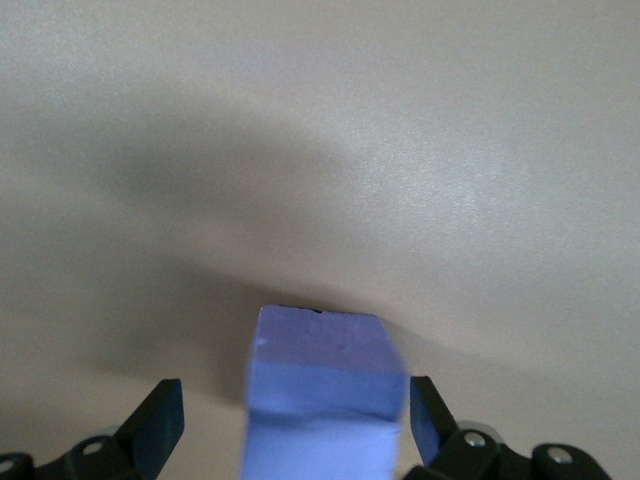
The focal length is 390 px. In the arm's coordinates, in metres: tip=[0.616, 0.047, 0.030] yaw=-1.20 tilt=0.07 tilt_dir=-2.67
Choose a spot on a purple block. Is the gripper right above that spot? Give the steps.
Purple block: at (330, 379)
Going straight down, the gripper lands at: (296, 382)
Error right in the picture ~ 0.014 m
Error up in the picture ~ 0.016 m
Picture right, in the arm's axes = (cos(yaw), sin(yaw)) = (cos(-1.20), sin(-1.20)) = (0.362, -0.932)
Picture up, in the arm's axes = (-sin(yaw), cos(yaw)) = (0.932, 0.362)
Move = error right * picture right + error up * picture up = 0.014 * (0.362, -0.932) + 0.016 * (0.932, 0.362) = (0.020, -0.007) m
Target = tip + move = (0.616, 0.047) + (0.020, -0.007) = (0.636, 0.040) m
Length of the move = sqrt(0.020**2 + (-0.007)**2) = 0.021 m
Lined up (within 0.02 m)? 0.021 >= 0.02, so no
